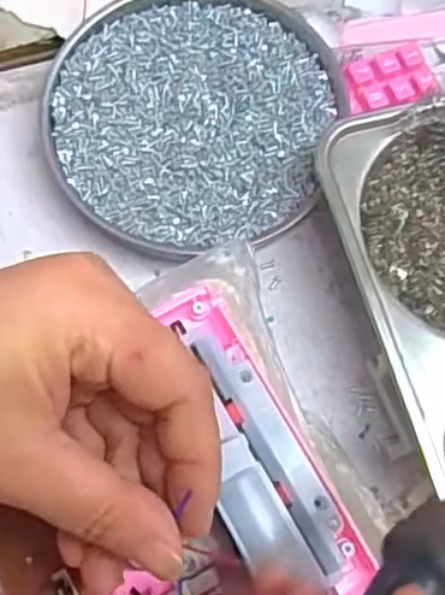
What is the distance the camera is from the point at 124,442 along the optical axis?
0.227 meters

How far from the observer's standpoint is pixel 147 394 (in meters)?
0.200

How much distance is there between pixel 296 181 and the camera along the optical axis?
12.74 inches

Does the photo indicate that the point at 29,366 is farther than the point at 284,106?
No

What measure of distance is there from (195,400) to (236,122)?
175 millimetres

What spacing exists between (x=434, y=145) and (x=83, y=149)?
0.504ft

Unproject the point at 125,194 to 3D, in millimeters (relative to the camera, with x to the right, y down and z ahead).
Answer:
(-44, -47, 326)

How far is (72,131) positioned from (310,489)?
0.614ft

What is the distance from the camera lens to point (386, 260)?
0.968ft

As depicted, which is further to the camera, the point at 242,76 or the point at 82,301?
the point at 242,76

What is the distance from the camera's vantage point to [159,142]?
338mm

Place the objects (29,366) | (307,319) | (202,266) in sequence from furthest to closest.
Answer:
(307,319)
(202,266)
(29,366)

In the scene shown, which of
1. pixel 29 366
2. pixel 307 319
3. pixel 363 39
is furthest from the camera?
pixel 363 39

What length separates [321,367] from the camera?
31.8cm

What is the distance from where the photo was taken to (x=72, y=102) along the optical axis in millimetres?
328

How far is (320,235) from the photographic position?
1.088 feet

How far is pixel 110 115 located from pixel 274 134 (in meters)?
0.077

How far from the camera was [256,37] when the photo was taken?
0.347 meters

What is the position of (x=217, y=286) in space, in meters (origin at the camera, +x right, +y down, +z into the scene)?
(-0.002, -0.005, 0.289)

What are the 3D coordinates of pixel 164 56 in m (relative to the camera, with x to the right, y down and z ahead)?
(-0.028, -0.117, 0.346)

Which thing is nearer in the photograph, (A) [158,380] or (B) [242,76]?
(A) [158,380]

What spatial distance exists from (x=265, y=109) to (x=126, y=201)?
0.257 ft

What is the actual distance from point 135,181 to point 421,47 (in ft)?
0.535
